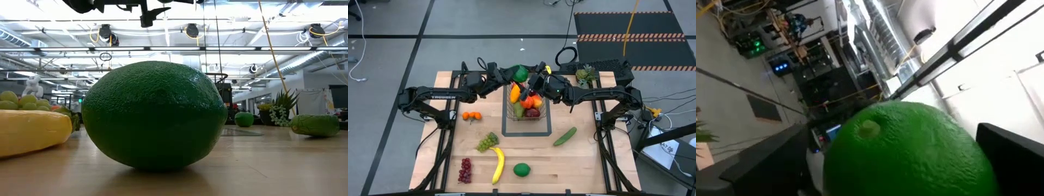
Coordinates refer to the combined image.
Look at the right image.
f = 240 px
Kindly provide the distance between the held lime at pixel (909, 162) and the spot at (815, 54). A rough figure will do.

Estimated: 553 centimetres.

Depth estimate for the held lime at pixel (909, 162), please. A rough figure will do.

Estimated at 7 centimetres.

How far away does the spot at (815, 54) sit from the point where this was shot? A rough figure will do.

Roughly 536 centimetres.

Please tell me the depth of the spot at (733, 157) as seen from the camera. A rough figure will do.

7 centimetres.

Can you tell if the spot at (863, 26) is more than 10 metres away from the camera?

No.

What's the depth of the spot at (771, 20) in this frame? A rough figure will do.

About 409 centimetres from the camera.

